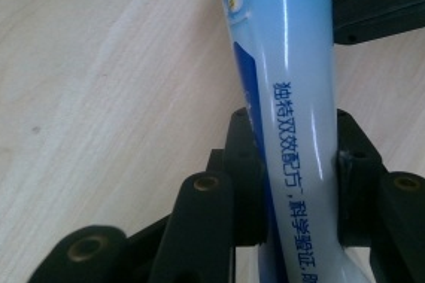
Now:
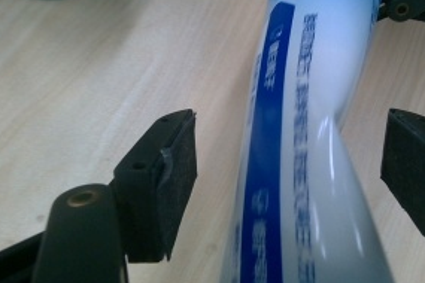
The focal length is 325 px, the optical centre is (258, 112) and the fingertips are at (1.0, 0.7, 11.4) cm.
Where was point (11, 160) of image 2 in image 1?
[1, 67]
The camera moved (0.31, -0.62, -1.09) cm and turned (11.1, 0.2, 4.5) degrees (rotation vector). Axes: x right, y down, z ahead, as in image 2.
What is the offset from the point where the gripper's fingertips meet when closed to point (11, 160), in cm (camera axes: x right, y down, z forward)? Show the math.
In image 1: (1, 67)
Lens distortion: small
With the camera's turn undone = (1, 67) rotated by (-11.1, -0.2, -4.5) degrees = (-1, 151)
Shift in x = -1 - 11 = -12 px
Pixels from centre = -1 - 258 = -259 px
Depth = (focal length · move right - pixels from centre · move ahead) / shift = (325 · 0.31 - (-259) · (-1.09)) / (-12) = (100.75 - 282.31) / (-12) = -181.56 / (-12) = 15.1 cm
Right of the camera = (x - centre x) · depth / focal length = (11 - 258) · 15.1 / 325 = -11.5 cm
Down from the camera = (y - centre y) · depth / focal length = (160 - 112) · 15.1 / 325 = 2.2 cm
From the fingertips = (right, down, depth) - fingertips = (-11.5, 2.2, 15.1) - (1.0, 0.7, 11.4) = (-12.5, 1.5, 3.7) cm
Would closing now pinch that exact spot? no
